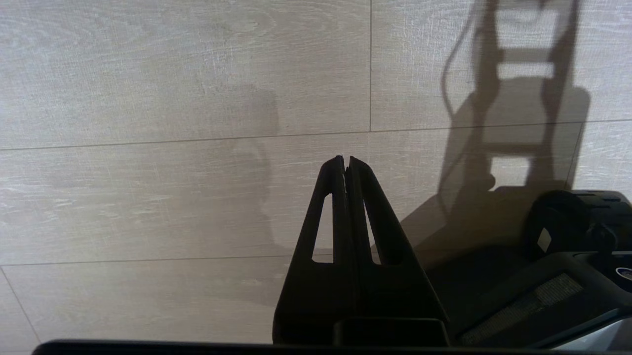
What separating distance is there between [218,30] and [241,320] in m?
0.471

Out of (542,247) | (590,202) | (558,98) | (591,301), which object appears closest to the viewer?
(591,301)

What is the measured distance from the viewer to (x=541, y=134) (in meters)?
0.433

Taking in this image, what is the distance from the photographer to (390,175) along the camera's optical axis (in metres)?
0.459

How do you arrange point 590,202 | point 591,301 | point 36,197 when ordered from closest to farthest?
1. point 591,301
2. point 590,202
3. point 36,197

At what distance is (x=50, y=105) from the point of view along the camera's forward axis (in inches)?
16.88

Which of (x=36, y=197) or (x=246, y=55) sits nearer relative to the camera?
(x=246, y=55)

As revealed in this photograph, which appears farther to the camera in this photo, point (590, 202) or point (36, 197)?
point (36, 197)

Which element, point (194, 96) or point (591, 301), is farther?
point (194, 96)

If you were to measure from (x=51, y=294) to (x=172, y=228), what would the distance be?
27.9 centimetres

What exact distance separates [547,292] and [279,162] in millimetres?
335

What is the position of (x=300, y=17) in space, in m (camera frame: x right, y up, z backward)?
(-0.019, 0.195, -0.382)

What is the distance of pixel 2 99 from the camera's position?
42.7 centimetres

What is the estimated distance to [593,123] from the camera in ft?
1.396

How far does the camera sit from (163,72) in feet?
1.343

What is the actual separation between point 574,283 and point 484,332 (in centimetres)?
8.9

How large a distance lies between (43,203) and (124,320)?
0.815 ft

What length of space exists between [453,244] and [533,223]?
0.381ft

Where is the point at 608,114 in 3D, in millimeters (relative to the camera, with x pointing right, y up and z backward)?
(385, 87, -420)

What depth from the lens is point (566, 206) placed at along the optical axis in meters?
0.411

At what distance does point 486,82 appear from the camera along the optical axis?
40.8 cm

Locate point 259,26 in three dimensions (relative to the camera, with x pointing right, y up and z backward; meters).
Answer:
(-0.070, 0.187, -0.386)

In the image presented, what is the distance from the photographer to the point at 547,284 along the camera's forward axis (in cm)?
29.1
